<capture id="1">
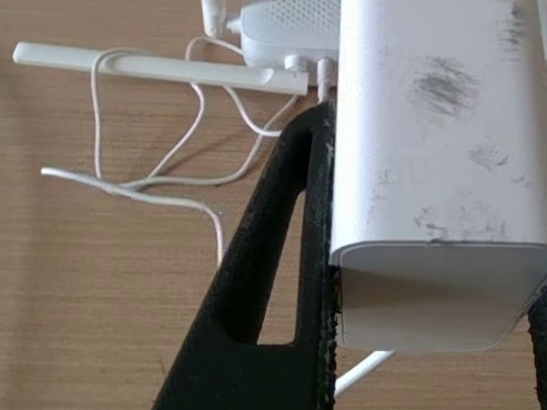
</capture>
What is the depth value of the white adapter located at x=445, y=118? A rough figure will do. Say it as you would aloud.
Three inches
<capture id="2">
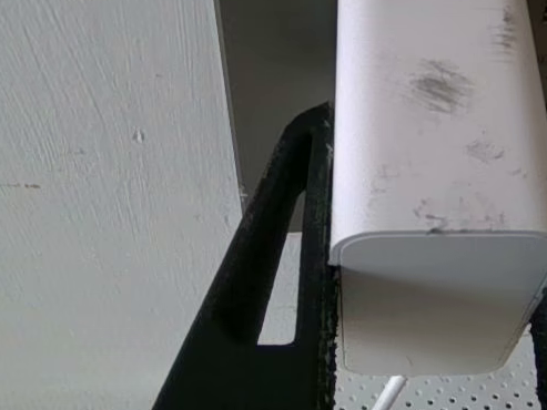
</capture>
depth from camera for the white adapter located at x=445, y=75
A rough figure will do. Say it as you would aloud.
Three inches
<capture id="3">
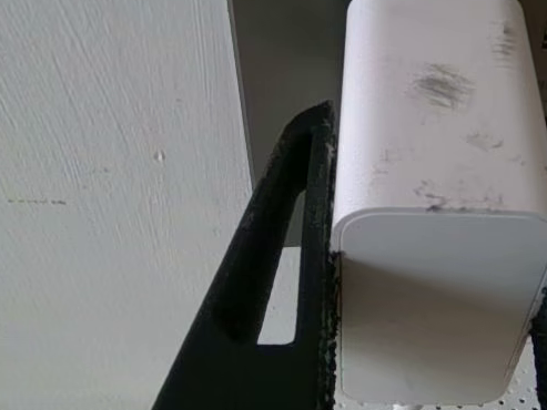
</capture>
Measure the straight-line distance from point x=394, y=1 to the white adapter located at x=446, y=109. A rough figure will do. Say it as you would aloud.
One inch
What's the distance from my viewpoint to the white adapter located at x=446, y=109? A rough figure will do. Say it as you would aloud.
Four inches
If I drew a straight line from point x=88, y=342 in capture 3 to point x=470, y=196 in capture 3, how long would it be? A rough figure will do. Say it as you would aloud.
Six inches
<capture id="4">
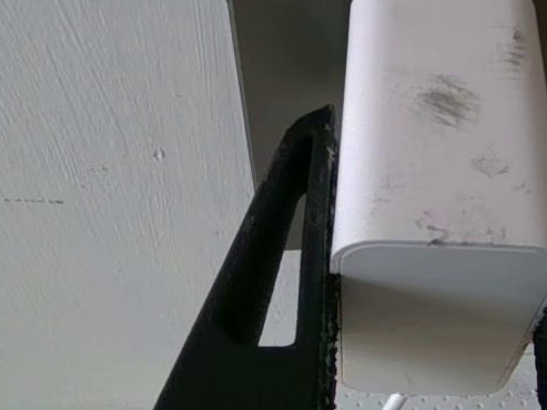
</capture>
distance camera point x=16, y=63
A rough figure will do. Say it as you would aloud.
Six inches
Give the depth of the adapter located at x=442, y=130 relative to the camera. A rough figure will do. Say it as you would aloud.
Three inches
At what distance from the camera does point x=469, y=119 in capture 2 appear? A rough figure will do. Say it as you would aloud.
Three inches
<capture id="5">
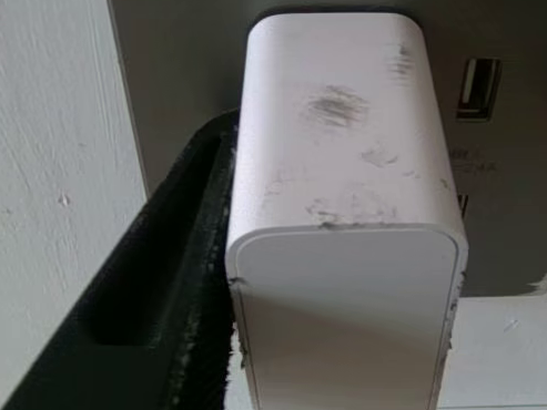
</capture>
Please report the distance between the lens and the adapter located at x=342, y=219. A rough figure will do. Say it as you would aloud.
Three inches
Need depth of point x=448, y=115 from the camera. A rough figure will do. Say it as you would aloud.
Five inches
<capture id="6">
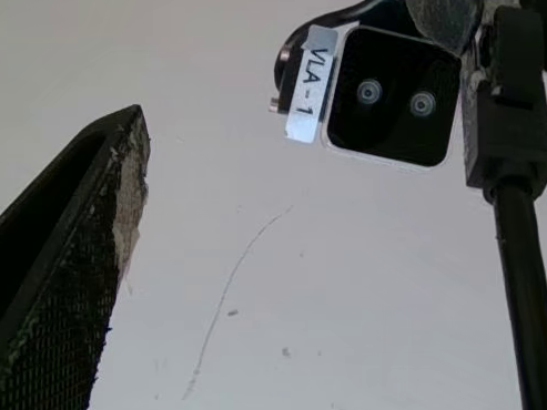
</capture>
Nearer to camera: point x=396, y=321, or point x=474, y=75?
Point x=474, y=75
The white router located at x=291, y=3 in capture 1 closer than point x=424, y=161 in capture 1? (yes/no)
No
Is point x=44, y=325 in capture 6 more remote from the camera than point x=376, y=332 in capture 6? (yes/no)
No
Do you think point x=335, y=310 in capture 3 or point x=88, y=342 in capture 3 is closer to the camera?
Point x=335, y=310 in capture 3
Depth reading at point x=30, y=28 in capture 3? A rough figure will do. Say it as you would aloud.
Six inches
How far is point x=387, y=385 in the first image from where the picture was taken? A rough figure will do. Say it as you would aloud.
Fourteen inches
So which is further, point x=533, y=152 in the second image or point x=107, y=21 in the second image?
Point x=107, y=21 in the second image
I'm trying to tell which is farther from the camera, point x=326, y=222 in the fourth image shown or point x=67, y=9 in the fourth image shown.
Point x=67, y=9 in the fourth image shown
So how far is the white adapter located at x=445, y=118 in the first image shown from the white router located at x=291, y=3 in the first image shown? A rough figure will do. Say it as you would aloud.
Sixteen inches
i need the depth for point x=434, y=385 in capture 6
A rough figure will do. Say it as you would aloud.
Twenty-one inches
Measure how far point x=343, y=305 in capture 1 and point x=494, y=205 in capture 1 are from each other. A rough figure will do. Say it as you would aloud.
One inch
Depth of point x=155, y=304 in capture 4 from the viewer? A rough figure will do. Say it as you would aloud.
Eight inches
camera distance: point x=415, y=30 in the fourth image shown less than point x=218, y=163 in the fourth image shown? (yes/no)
Yes
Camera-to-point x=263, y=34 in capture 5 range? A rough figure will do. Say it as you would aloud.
Four inches
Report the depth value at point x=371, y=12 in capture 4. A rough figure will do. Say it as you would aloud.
Four inches
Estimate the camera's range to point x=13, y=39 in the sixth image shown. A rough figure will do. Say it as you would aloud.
Twenty-two inches
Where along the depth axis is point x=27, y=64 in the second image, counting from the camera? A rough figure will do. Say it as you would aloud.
Six inches
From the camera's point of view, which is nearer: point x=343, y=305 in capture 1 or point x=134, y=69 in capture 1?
Point x=343, y=305 in capture 1
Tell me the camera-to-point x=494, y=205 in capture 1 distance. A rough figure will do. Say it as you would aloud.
Three inches
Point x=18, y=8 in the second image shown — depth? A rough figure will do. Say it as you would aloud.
Five inches
